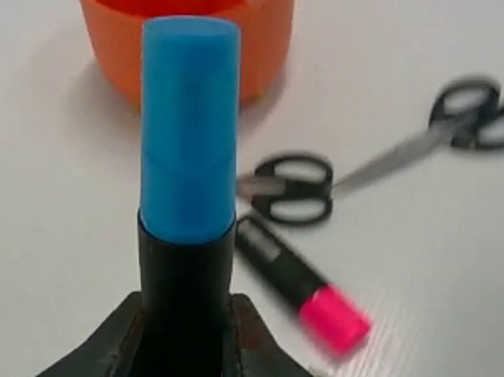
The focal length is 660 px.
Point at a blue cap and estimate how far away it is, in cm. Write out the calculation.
Pixel: (191, 61)
Opposite edges: (188, 243), (191, 17)
Apparent size = sqrt((191 - 188)^2 + (243 - 17)^2) = 226 px
True size ≈ 3.4 cm
Depth = focal length * true size / apparent size = 660 * 3.4 / 226 = 9.9 cm
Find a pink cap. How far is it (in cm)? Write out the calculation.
Pixel: (329, 315)
Opposite edges: (311, 298), (357, 344)
Apparent size = sqrt((357 - 311)^2 + (344 - 298)^2) = 65 px
True size ≈ 3.5 cm
Depth = focal length * true size / apparent size = 660 * 3.5 / 65 = 35.5 cm
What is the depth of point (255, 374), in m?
0.096
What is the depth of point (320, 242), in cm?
40.2
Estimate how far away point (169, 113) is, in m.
0.095
